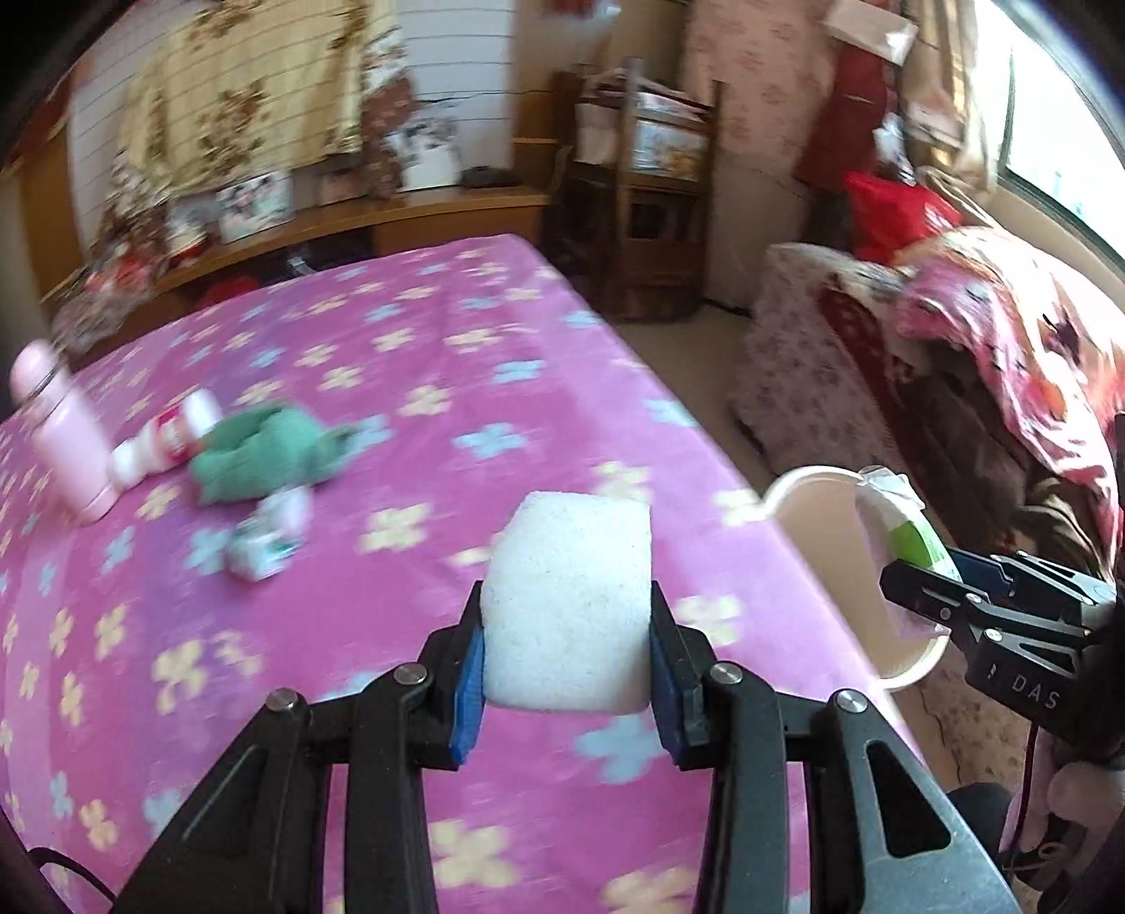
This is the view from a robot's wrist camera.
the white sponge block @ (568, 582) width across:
4.1 cm
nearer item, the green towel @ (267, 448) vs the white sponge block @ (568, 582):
The white sponge block
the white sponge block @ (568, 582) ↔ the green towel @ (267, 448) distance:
22.3 cm
